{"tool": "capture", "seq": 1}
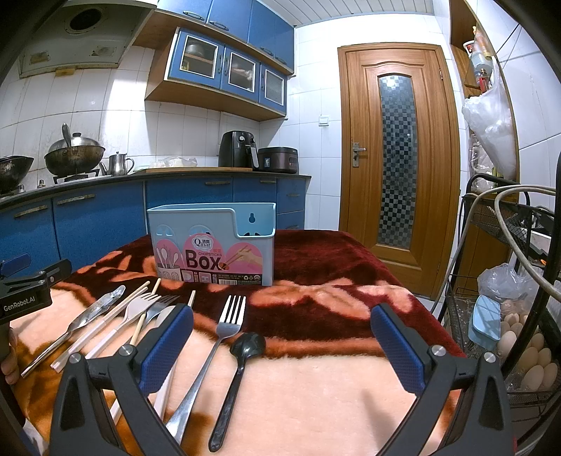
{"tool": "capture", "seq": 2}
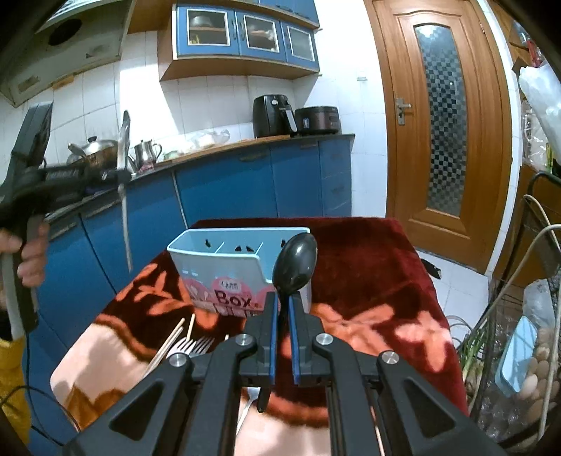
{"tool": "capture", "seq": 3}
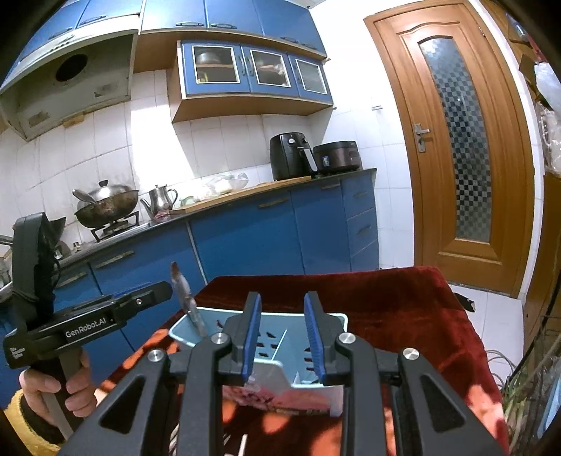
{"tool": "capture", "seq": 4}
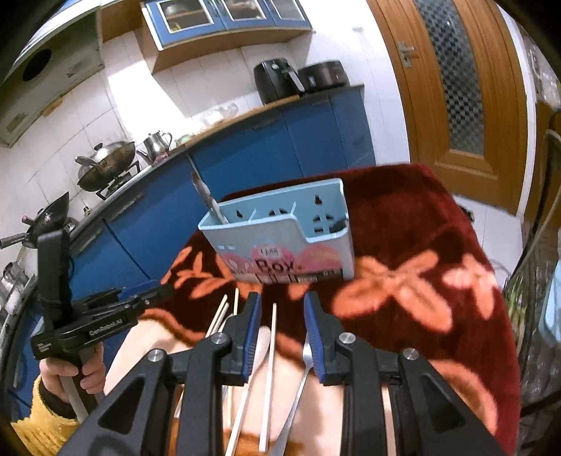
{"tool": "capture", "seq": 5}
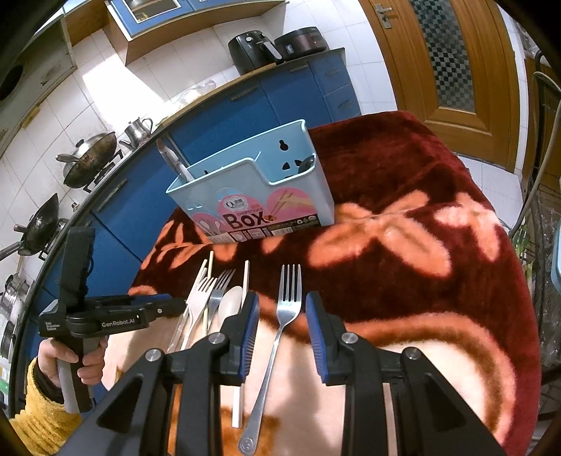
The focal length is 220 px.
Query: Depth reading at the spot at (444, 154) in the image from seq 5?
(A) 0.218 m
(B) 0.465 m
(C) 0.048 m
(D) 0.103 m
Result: (A) 0.218 m
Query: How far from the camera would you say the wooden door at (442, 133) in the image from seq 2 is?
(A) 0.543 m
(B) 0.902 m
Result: (B) 0.902 m
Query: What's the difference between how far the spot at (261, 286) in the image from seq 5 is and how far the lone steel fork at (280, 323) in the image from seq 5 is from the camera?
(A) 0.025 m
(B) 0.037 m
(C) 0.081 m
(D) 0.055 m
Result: (B) 0.037 m
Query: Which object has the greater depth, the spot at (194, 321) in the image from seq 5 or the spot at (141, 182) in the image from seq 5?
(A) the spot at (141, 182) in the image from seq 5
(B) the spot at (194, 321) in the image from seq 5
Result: (A) the spot at (141, 182) in the image from seq 5
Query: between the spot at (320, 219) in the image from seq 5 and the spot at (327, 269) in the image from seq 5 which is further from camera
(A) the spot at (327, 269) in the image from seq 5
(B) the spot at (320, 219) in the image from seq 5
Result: (B) the spot at (320, 219) in the image from seq 5
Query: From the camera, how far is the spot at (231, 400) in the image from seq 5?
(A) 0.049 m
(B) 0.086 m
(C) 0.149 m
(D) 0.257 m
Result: (C) 0.149 m
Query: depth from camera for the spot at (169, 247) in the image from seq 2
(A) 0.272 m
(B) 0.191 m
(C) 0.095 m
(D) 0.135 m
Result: (A) 0.272 m
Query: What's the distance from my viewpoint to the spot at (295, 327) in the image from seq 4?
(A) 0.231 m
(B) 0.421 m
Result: (A) 0.231 m
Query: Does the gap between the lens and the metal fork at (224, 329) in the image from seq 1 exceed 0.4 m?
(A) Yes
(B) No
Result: (B) No
